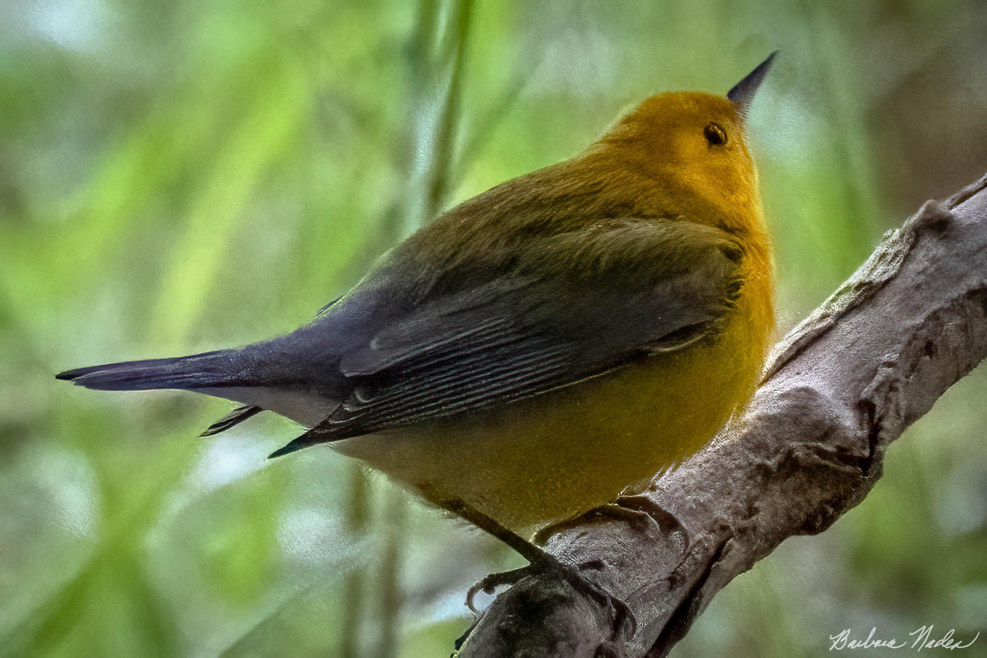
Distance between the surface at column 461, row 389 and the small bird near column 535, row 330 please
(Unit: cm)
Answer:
1.4
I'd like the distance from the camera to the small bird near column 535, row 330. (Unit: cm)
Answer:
18.0
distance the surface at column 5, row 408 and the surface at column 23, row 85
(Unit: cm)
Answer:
5.4
